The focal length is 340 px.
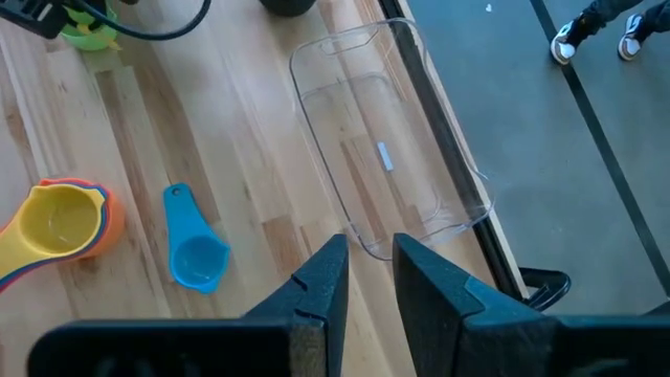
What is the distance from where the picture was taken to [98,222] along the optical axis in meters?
0.343

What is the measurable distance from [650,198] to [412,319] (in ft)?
7.199

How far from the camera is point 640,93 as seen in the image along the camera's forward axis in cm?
177.7

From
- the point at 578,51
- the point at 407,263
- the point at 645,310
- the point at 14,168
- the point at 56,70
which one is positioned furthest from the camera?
the point at 578,51

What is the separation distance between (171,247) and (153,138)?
0.144 m

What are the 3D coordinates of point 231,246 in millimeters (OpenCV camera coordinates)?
(-138, 71, 422)

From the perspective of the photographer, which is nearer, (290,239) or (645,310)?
(290,239)

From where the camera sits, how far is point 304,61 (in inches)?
19.01

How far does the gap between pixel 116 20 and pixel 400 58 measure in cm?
39.3

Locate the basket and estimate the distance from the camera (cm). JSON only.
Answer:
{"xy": [389, 147], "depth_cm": 48.6}

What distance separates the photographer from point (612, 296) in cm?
152.6

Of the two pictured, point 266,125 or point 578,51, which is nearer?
point 266,125

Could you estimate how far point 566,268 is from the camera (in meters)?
1.499

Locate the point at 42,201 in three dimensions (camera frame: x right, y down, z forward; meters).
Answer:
(-0.306, 0.012, 0.342)

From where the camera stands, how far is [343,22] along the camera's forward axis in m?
0.506

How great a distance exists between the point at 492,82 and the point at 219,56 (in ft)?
4.816

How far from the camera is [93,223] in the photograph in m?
0.368

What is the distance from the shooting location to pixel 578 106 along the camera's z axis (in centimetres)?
168.0
